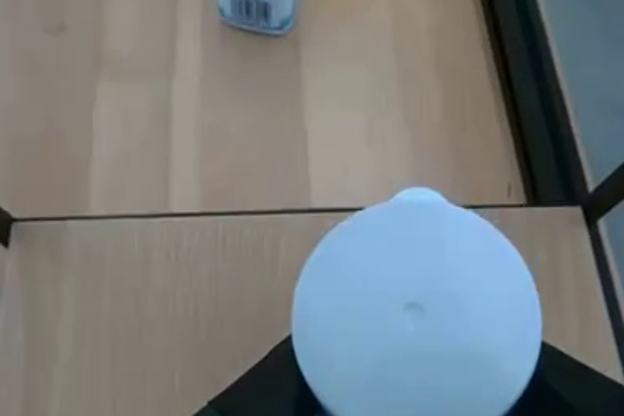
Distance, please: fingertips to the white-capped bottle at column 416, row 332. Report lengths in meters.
0.028 m
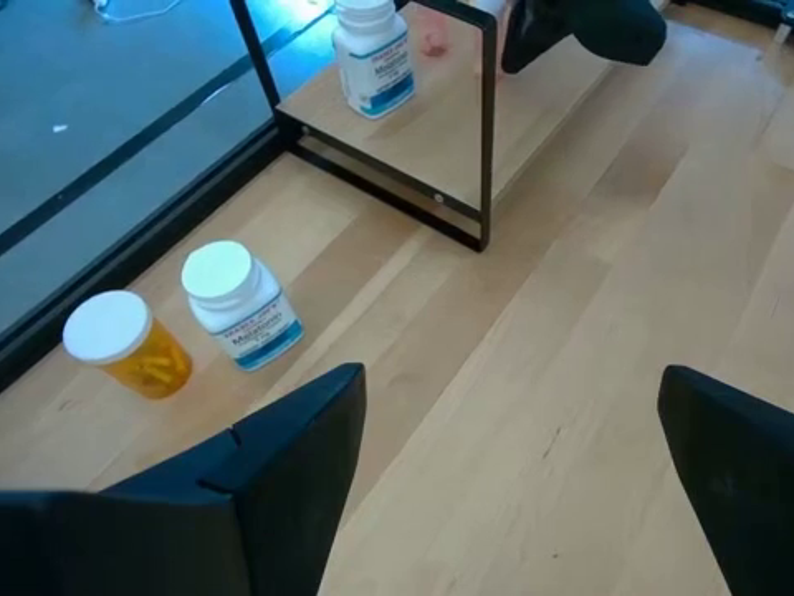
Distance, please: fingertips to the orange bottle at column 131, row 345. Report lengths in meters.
0.268 m
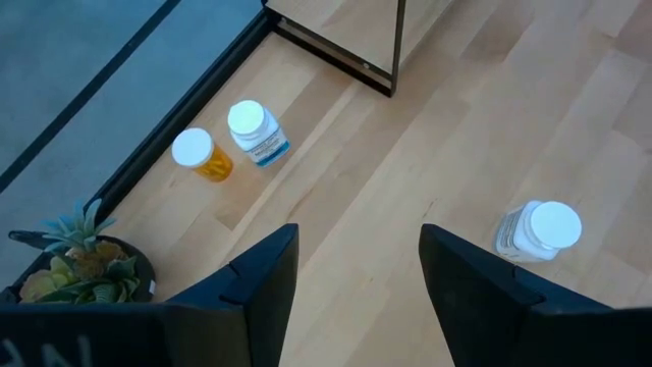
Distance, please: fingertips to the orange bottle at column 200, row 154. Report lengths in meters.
0.287 m
